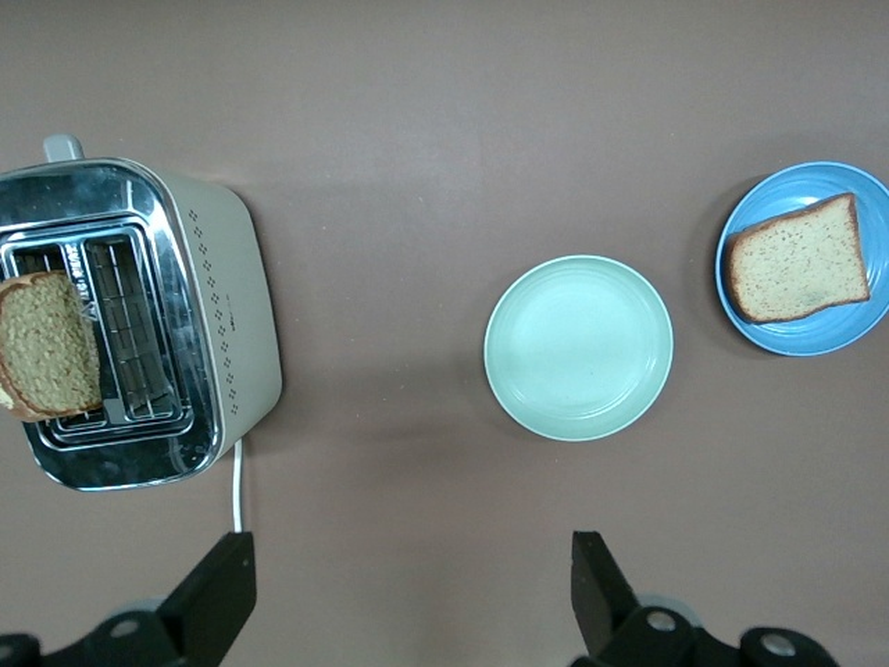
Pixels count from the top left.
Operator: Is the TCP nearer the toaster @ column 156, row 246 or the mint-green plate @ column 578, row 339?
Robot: toaster
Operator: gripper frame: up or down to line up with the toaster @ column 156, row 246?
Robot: up
